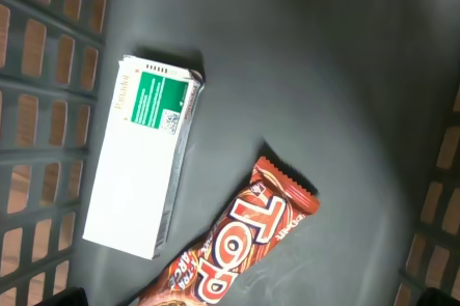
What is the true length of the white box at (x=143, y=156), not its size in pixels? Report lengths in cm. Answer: It's 14.0 cm long.
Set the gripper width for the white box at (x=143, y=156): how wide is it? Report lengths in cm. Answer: 5.2 cm wide.
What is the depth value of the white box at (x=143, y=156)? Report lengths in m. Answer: Roughly 0.222 m from the viewpoint.
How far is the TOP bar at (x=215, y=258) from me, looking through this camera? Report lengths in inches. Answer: 9.1 in or so.
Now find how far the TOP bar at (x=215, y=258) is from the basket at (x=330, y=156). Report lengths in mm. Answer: ~109 mm
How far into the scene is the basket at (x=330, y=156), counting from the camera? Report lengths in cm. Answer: The basket at (x=330, y=156) sits about 24.1 cm away.
